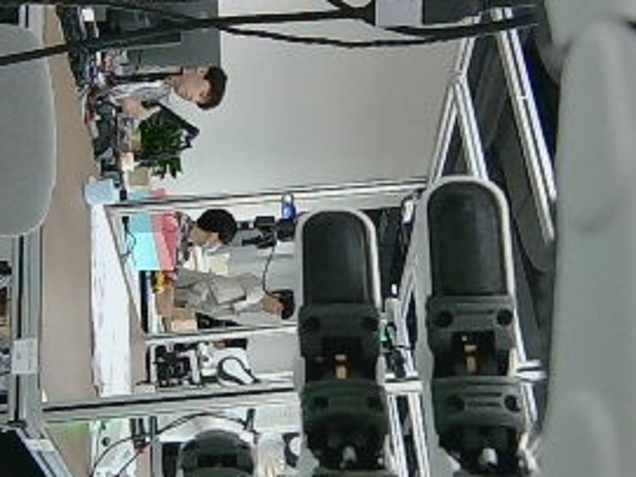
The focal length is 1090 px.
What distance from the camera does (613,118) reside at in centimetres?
9.1

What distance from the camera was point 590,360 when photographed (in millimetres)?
89

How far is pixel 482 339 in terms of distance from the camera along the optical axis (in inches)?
9.44

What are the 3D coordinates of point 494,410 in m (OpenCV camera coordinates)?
(0.036, 0.036, 0.229)

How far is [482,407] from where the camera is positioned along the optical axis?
0.23 meters

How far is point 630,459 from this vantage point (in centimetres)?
8.5

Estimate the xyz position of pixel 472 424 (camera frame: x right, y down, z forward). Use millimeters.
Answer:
(32, 38, 228)

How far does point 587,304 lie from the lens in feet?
0.30

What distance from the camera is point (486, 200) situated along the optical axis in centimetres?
25.0

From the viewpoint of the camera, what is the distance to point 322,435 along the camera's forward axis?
0.22 metres

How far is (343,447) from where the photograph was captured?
0.709 feet
